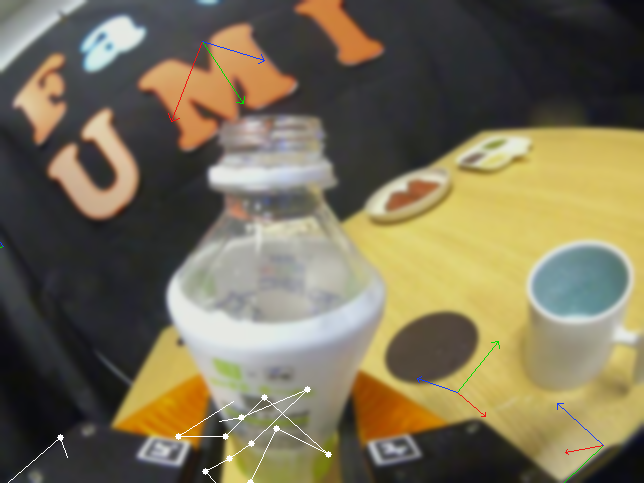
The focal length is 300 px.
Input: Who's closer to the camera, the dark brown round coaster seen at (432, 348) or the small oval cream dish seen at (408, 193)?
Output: dark brown round coaster
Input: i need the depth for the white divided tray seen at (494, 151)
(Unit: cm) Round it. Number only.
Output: 59
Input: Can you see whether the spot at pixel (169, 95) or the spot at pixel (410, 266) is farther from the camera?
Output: spot at pixel (169, 95)
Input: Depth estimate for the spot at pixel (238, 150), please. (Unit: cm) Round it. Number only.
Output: 7
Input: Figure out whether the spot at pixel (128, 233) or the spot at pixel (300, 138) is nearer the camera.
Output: spot at pixel (300, 138)
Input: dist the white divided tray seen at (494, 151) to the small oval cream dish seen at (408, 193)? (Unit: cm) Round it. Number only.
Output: 25
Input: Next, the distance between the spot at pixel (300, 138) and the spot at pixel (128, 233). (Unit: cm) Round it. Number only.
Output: 79
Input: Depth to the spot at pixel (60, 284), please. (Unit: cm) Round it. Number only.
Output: 65
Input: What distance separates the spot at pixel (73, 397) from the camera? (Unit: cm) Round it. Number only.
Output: 54
